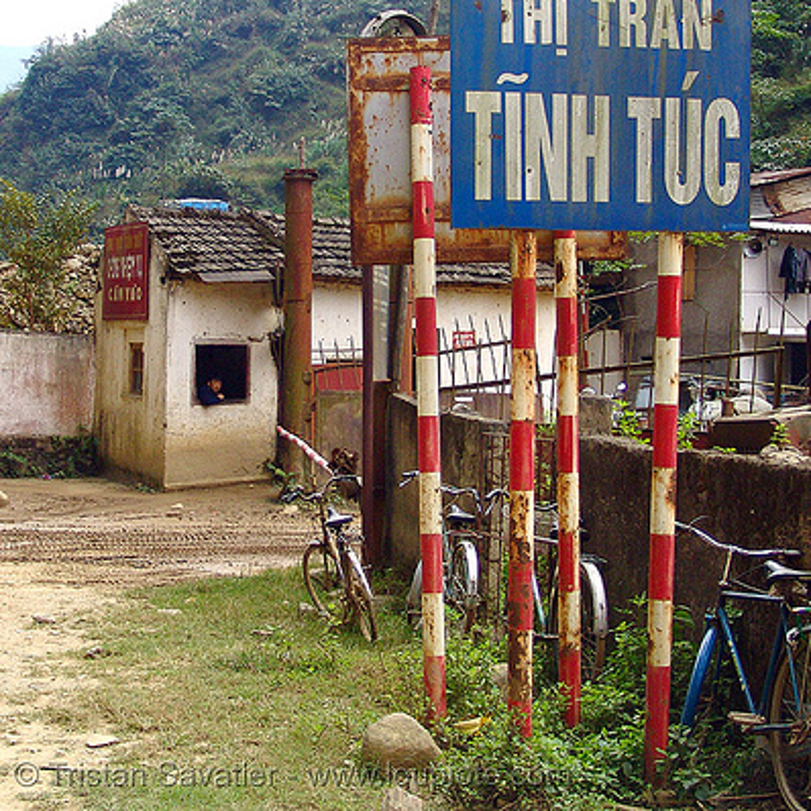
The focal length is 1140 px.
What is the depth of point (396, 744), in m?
5.051
